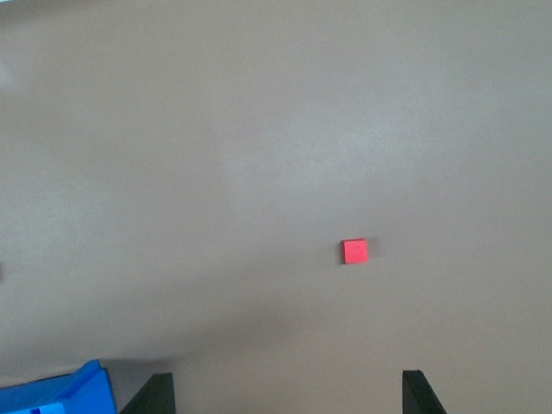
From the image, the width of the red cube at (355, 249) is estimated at 3.9 centimetres.
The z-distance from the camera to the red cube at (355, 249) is 63.4 centimetres.
